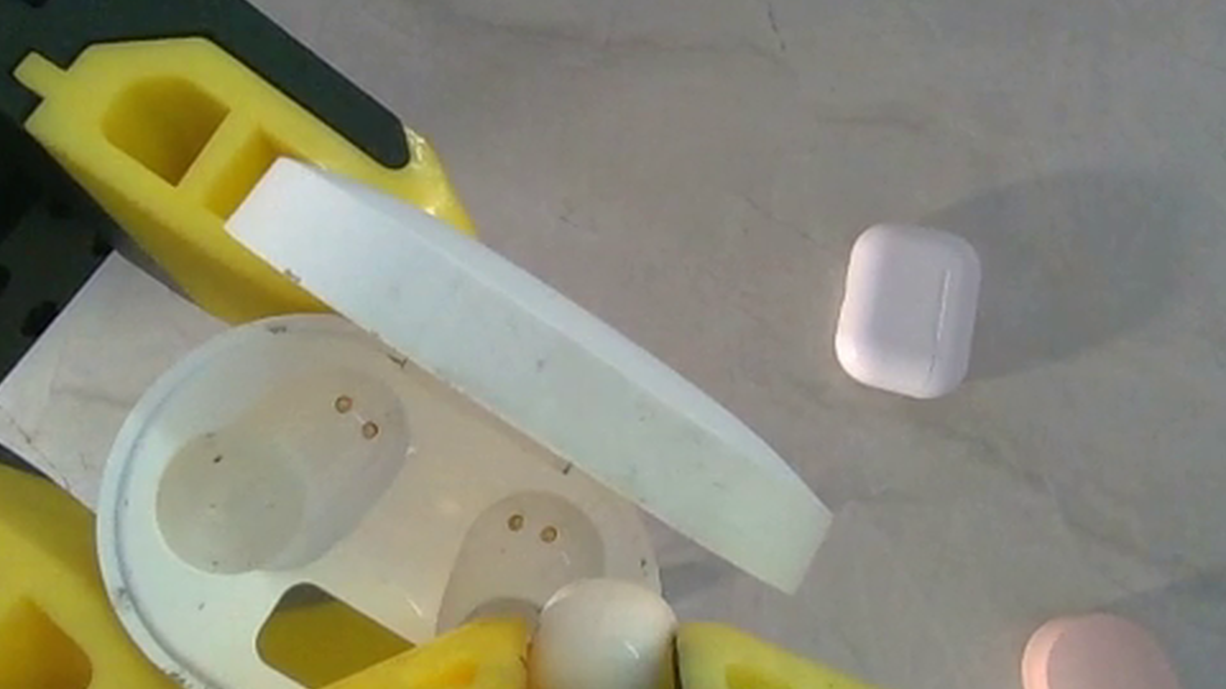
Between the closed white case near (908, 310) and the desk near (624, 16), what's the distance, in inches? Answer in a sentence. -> It comes to 6 inches.
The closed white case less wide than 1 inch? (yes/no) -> No
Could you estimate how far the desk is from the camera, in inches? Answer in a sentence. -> Its depth is about 15 inches.
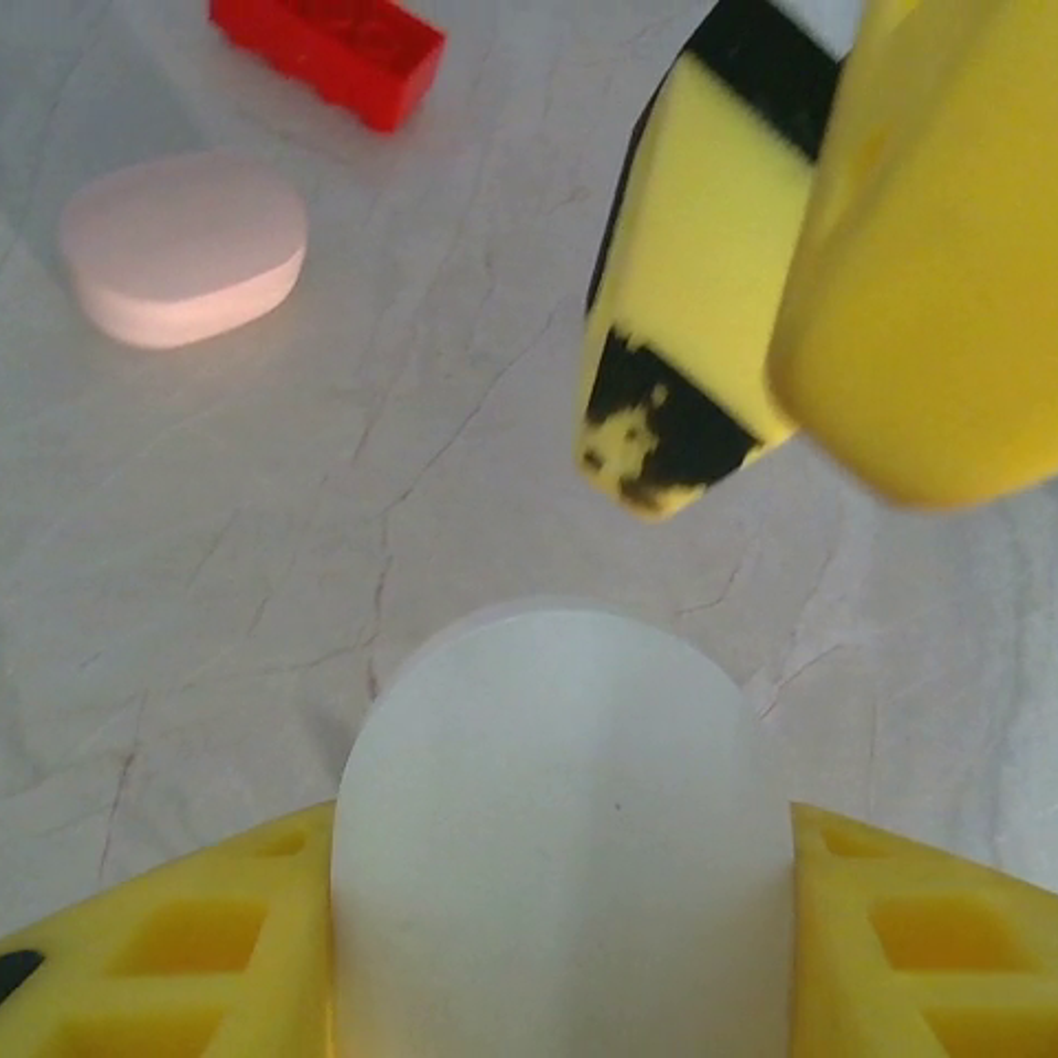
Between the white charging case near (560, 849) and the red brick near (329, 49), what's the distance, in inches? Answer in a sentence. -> It comes to 10 inches.
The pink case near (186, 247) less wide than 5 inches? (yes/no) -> Yes
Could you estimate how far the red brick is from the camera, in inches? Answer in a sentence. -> Its depth is about 10 inches.
